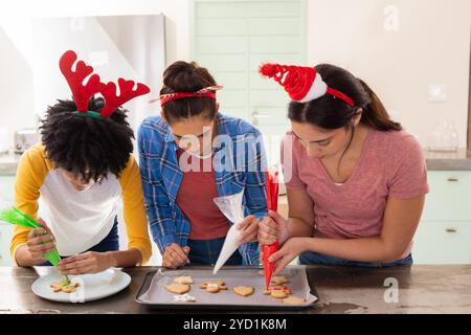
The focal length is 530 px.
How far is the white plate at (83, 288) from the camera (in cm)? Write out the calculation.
Edges: (31, 286), (130, 283)
Real size ≈ 26.5 cm
Size in pixels = √((130 - 31)² + (286 - 283)²) = 99 px
Distance = focal length · real size / size in pixels = 530 · 26.5 / 99 = 141.9 cm
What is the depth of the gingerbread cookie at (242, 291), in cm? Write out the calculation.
Edges: (232, 289), (254, 291)
Real size ≈ 5.6 cm
Size in pixels = √((254 - 232)² + (291 - 289)²) = 22 px
Distance = focal length · real size / size in pixels = 530 · 5.6 / 22 = 134.9 cm
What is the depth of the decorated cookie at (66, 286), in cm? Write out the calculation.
Edges: (50, 286), (79, 286)
Real size ≈ 7.7 cm
Size in pixels = 79 - 50 = 29 px
Distance = focal length · real size / size in pixels = 530 · 7.7 / 29 = 140.7 cm
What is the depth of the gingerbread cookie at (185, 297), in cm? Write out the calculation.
Edges: (173, 298), (195, 297)
Real size ≈ 5.5 cm
Size in pixels = √((195 - 173)² + (298 - 297)²) = 22 px
Distance = focal length · real size / size in pixels = 530 · 5.5 / 22 = 132.5 cm
